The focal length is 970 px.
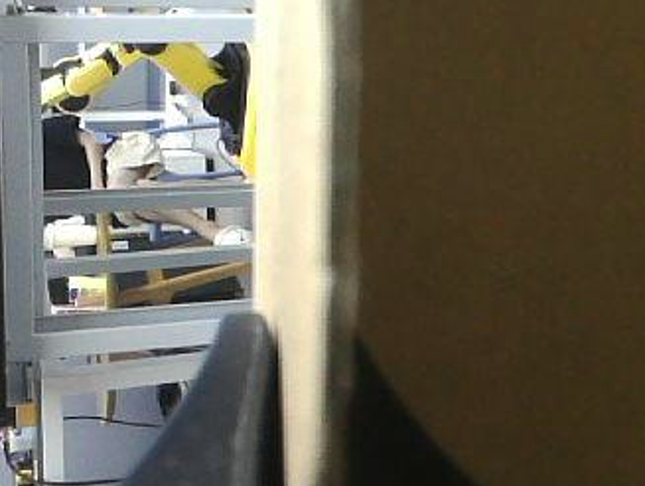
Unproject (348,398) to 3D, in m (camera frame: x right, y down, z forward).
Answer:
(0.002, 0.014, 0.094)

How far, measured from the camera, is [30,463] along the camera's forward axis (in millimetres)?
2246

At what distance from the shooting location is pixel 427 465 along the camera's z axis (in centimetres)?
8.5

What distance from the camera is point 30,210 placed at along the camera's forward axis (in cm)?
175.1

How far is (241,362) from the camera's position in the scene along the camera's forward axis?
10.3 cm

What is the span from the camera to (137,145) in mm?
4315

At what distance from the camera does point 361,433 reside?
8.9 cm

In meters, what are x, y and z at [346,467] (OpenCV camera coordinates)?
(0.002, 0.018, 0.084)

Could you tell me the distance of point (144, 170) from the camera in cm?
425.6

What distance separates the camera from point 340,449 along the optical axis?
0.09m

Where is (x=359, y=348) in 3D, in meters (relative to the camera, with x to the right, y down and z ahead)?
(0.004, 0.010, 0.100)

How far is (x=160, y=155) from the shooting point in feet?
14.01
